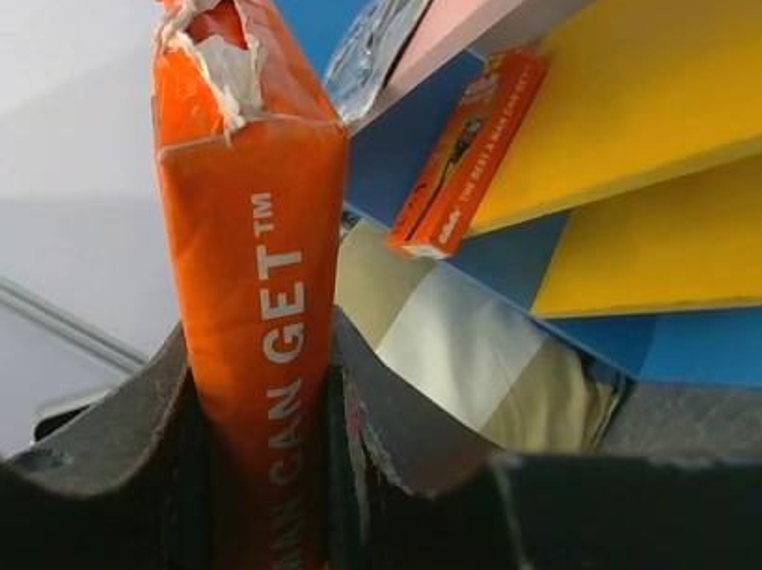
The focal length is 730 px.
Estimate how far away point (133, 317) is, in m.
1.091
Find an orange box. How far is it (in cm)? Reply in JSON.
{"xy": [435, 218], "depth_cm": 57.1}
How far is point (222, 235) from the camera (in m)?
0.090
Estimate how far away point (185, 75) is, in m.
0.093
